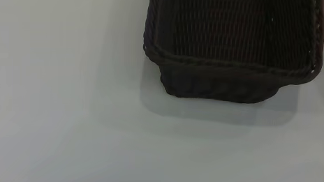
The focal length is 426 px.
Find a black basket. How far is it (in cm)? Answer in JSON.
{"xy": [237, 37], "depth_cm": 58.9}
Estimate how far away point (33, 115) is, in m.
0.55
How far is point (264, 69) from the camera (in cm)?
45.5
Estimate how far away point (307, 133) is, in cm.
54.0
